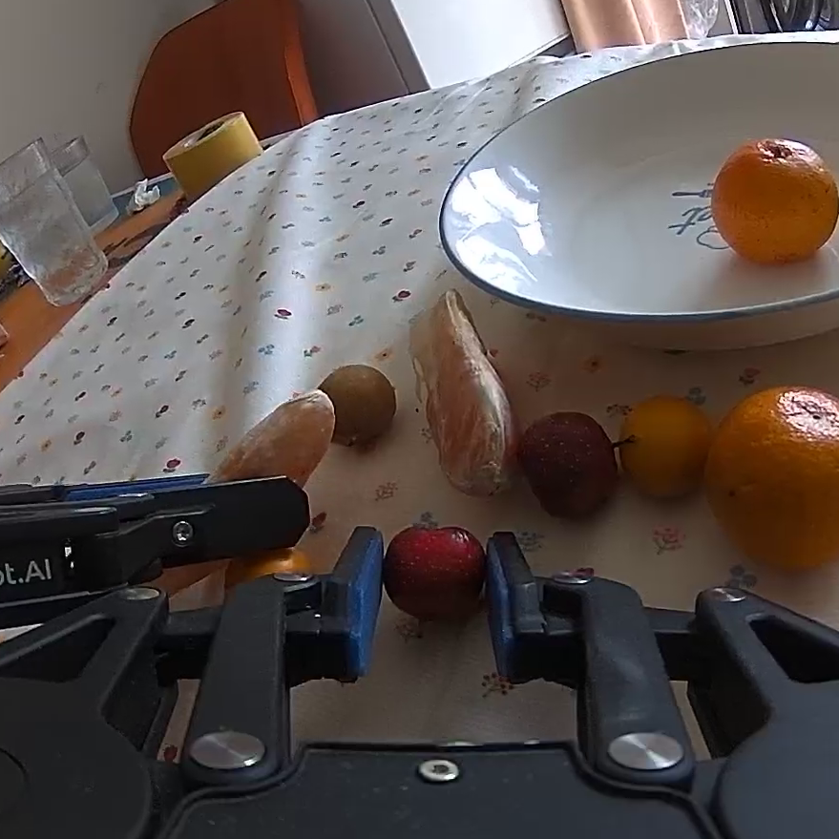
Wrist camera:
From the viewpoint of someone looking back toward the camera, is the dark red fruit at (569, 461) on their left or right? Left
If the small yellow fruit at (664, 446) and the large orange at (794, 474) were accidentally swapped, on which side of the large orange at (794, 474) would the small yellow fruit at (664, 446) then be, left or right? Right
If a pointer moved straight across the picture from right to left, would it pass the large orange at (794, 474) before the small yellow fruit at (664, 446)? Yes
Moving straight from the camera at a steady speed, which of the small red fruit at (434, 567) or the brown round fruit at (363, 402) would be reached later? The brown round fruit
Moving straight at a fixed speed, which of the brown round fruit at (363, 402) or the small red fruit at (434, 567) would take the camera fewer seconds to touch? The small red fruit
